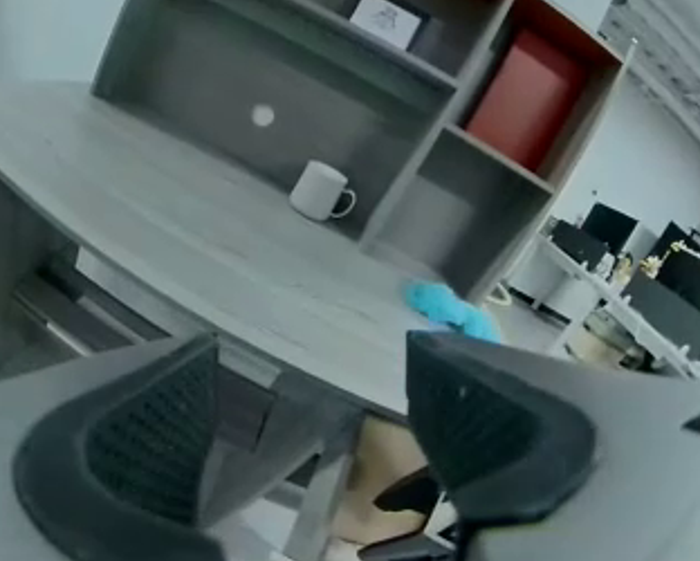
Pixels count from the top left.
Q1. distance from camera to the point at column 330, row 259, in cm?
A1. Around 54.5 cm.

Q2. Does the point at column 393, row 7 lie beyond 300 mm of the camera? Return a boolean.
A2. True

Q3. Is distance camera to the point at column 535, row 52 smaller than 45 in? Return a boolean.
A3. True

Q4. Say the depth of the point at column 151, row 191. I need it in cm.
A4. 39.8 cm or so.

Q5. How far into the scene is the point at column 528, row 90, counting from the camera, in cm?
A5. About 55.7 cm.

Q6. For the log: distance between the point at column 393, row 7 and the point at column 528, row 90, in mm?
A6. Around 318 mm.

